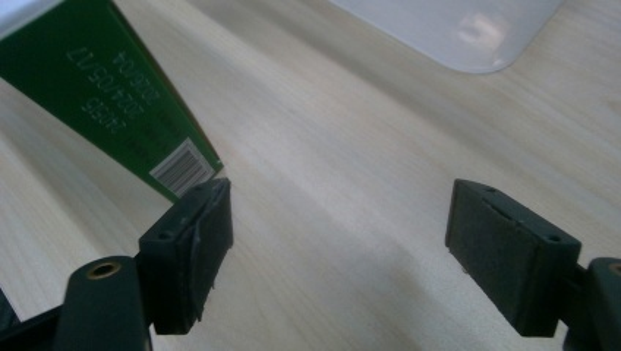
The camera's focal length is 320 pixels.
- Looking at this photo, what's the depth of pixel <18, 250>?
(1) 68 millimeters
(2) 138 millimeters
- (2) 138 millimeters
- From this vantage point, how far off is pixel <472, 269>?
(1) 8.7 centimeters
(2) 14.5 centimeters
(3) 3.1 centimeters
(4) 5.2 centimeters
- (1) 8.7 centimeters
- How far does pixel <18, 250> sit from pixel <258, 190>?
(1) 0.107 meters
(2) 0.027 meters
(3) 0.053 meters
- (1) 0.107 meters
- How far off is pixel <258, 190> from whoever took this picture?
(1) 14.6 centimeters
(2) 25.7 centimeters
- (1) 14.6 centimeters
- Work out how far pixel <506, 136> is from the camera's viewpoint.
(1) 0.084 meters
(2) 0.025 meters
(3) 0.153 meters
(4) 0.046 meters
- (3) 0.153 meters
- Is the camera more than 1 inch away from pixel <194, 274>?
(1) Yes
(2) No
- (1) Yes
